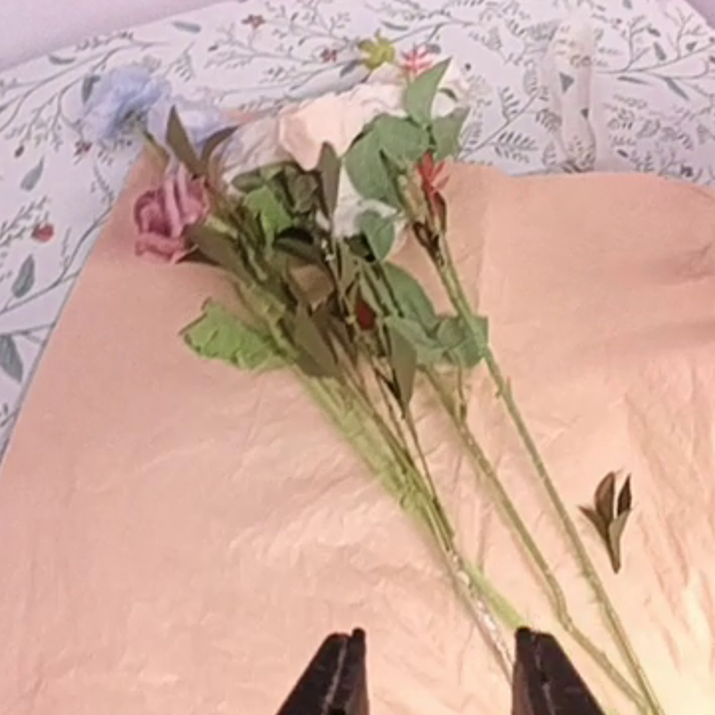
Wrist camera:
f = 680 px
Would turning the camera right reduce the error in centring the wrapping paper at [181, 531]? No
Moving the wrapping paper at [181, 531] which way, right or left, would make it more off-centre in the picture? Left
